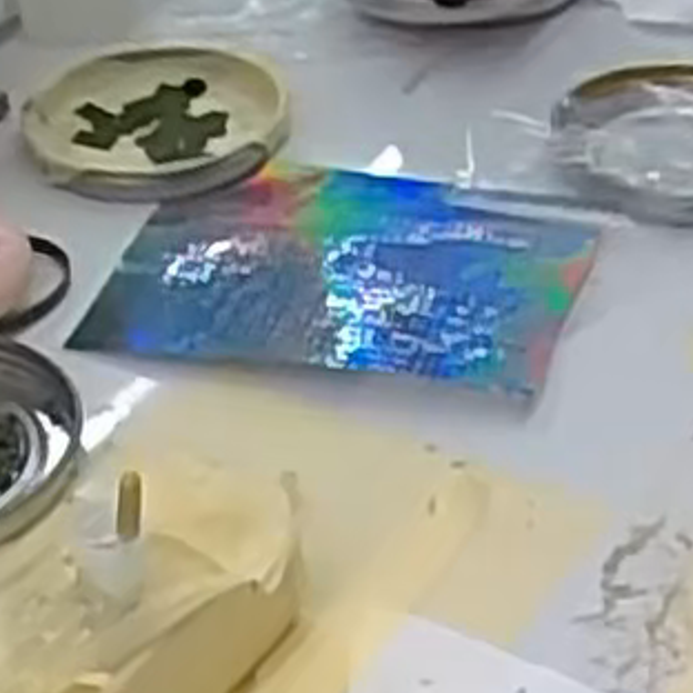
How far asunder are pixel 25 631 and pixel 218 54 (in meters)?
0.290

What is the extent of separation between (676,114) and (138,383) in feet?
0.643

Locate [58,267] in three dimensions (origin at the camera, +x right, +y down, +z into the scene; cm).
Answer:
(-8.0, -2.2, 44.4)

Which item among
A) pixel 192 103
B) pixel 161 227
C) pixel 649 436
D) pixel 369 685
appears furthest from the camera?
pixel 192 103

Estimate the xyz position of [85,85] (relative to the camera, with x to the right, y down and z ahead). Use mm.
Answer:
(-85, -84, 524)

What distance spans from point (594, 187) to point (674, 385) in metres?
0.084

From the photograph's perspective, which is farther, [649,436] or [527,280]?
[527,280]

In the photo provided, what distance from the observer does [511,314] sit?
0.419 metres

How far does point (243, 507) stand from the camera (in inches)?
12.28

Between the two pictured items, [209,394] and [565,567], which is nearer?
[565,567]

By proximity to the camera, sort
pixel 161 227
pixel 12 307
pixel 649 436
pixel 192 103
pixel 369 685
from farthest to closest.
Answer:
pixel 192 103
pixel 161 227
pixel 12 307
pixel 649 436
pixel 369 685

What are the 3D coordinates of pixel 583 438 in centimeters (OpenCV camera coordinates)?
(5.5, 2.2, 37.9)

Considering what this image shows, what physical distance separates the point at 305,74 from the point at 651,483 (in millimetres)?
230

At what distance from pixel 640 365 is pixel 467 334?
4.4 cm

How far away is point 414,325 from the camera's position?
41.3 cm

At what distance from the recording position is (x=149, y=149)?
50.1 cm

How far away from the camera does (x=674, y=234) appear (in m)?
0.448

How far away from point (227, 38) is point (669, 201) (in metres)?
0.168

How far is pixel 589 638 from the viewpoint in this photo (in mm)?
329

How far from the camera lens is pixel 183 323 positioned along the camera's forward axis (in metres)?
0.422

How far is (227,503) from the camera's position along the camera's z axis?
12.34 inches

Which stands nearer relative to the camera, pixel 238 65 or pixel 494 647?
pixel 494 647

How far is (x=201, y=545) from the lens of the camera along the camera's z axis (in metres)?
0.304
